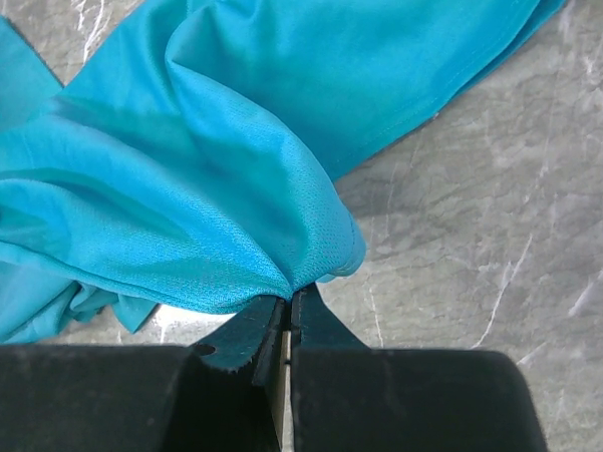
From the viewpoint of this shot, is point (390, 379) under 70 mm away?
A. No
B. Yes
B

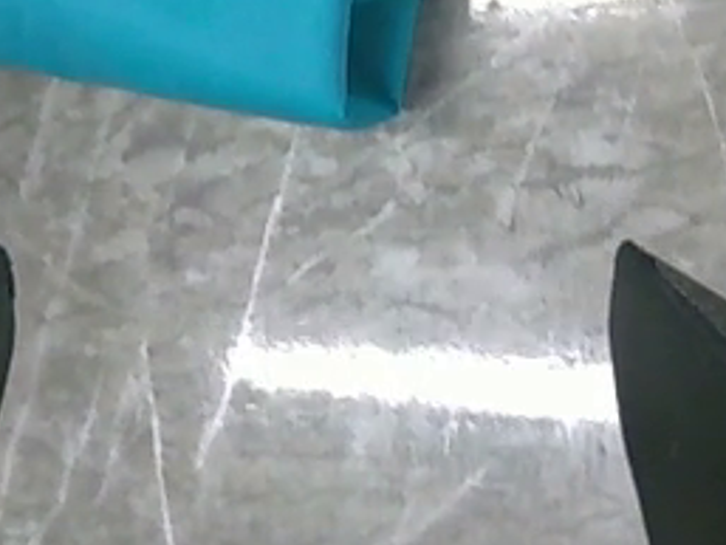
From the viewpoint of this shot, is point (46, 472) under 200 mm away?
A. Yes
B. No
B

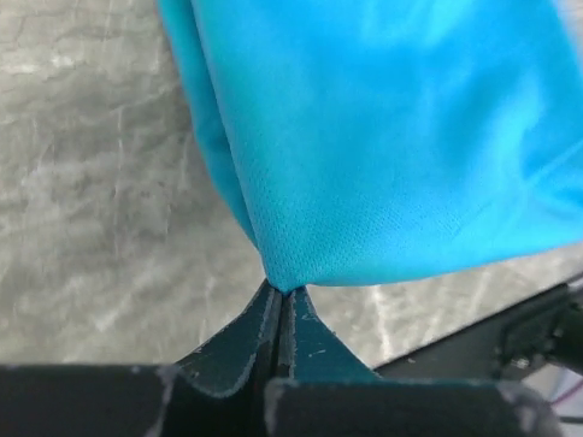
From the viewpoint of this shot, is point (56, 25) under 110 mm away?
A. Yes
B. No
B

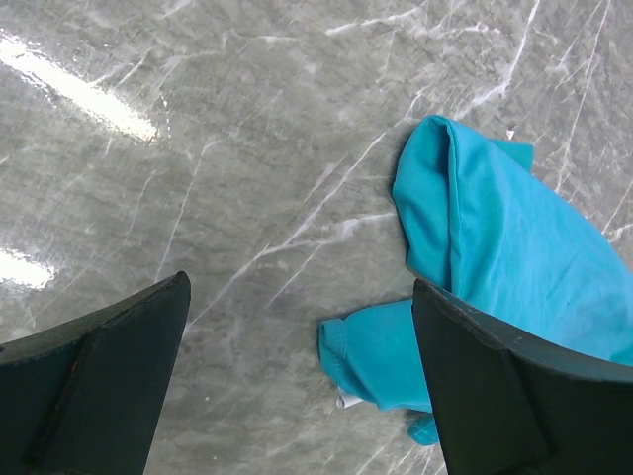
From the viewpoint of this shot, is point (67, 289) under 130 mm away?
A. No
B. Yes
A

